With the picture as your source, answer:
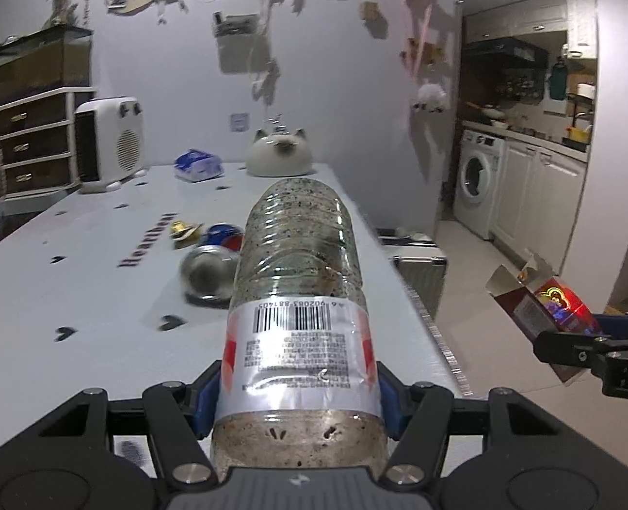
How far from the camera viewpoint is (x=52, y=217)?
0.63 metres

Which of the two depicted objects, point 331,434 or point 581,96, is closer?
point 331,434

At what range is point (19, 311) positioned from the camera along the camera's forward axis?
32.2cm

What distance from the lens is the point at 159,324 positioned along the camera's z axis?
1.082 ft

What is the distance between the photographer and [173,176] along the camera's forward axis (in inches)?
36.60

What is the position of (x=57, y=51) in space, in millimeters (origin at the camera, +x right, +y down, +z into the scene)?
(-689, -584, 695)

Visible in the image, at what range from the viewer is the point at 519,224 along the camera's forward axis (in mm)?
2228

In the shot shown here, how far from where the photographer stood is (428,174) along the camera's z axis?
1150mm

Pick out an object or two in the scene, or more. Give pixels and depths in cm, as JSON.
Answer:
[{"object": "white tabletop", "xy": [33, 318], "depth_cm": 31.2}]

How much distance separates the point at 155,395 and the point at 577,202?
2196 millimetres

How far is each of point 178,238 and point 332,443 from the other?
458mm

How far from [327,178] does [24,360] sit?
0.80 metres

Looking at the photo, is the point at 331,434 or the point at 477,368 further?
the point at 477,368

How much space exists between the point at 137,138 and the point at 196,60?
0.30 metres

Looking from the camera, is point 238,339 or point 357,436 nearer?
point 357,436

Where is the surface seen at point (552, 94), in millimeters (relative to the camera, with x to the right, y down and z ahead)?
(1914, -1333, 2248)

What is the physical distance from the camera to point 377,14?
92.3 centimetres

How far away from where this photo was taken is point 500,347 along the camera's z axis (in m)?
1.47
